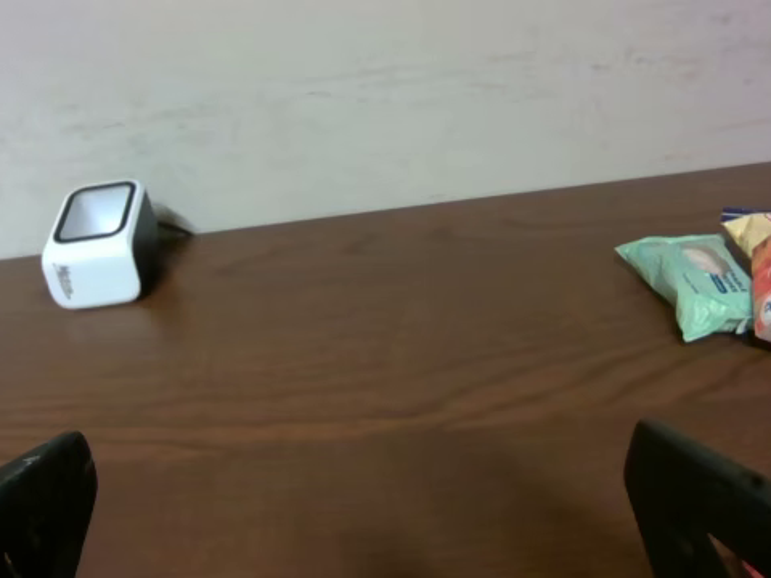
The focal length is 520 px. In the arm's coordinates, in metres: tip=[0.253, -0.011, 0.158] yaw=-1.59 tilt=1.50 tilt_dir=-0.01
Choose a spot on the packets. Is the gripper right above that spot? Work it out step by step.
Packets: pixel (758, 281)
Where the gripper would land: below the picture
Offset right in the picture: about 0.257 m
Offset up in the picture: about 0.242 m
Picture right, in the arm's axes = (cos(yaw), sin(yaw)) = (cos(-1.59), sin(-1.59)) = (-0.019, -1.000)
Picture up, in the arm's axes = (-sin(yaw), cos(yaw)) = (1.000, -0.019)
Move = offset right * picture right + offset up * picture up = 0.257 * (-0.019, -1.000) + 0.242 * (1.000, -0.019) = (0.237, -0.262) m
New position = tip + move = (0.253, -0.011) + (0.237, -0.262) = (0.490, -0.273) m
Distance to move = sqrt(0.237^2 + (-0.262)^2) = 0.353 m
Lined up (within 0.02 m)? 0.353 >= 0.02, so no
